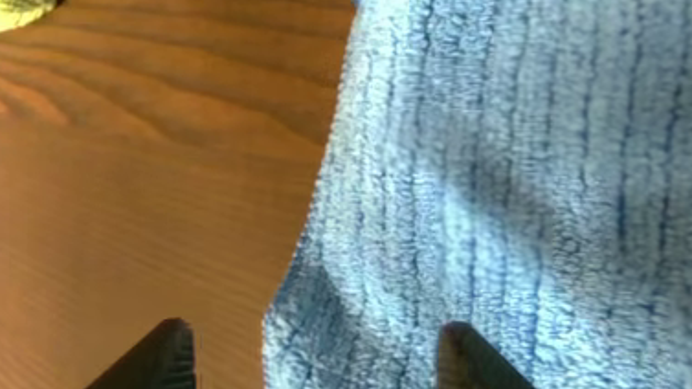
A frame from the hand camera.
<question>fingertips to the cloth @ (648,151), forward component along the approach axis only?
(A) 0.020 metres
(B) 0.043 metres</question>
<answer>B</answer>
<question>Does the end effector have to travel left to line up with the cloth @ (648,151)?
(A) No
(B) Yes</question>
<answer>A</answer>
